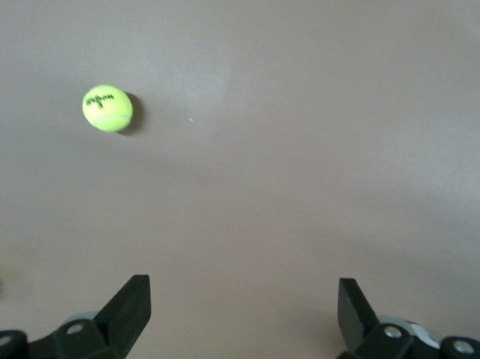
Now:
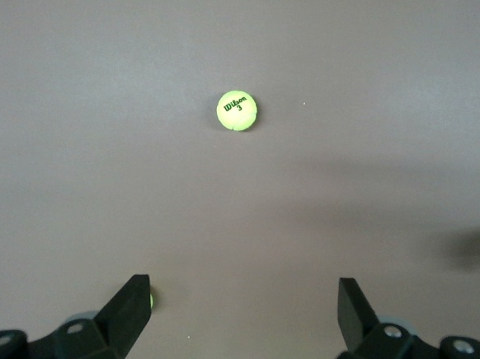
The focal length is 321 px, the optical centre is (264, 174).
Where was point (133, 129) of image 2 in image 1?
[10, 102]
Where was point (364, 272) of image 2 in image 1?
[221, 328]
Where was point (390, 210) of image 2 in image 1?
[265, 266]
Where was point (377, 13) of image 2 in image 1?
[294, 36]
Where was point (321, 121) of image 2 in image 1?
[206, 143]
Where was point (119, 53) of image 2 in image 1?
[11, 17]
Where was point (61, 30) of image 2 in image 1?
out of view
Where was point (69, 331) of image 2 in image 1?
on the gripper
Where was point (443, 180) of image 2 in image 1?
[335, 249]
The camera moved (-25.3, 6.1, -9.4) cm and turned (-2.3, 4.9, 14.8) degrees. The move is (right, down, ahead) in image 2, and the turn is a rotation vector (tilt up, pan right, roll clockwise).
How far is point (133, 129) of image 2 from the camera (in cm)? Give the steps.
Match in image 1: (10, 102)
Lens distortion: small
Corrected for the turn = (10, 102) rotated by (2.3, -4.9, -14.8) degrees = (-53, 159)
Shift in x = -53 - 133 = -186 px
Pixels from centre = -53 - 264 = -317 px
Depth = (focal length * move right - pixels from centre * move ahead) / shift = (321 * (-25.3) - (-317) * (-9.4)) / (-186) = (-8121.3 - 2979.8) / (-186) = -11101.1 / (-186) = 59.7 cm
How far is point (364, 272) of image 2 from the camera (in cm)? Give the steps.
Match in image 1: (221, 328)
Lens distortion: small
Corrected for the turn = (221, 328) rotated by (2.3, -4.9, -14.8) degrees = (233, 323)
Shift in x = 233 - 364 = -131 px
Pixels from centre = 233 - 264 = -31 px
Depth = (focal length * move right - pixels from centre * move ahead) / shift = (321 * (-25.3) - (-31) * (-9.4)) / (-131) = (-8121.3 - 291.4) / (-131) = -8412.7 / (-131) = 64.2 cm
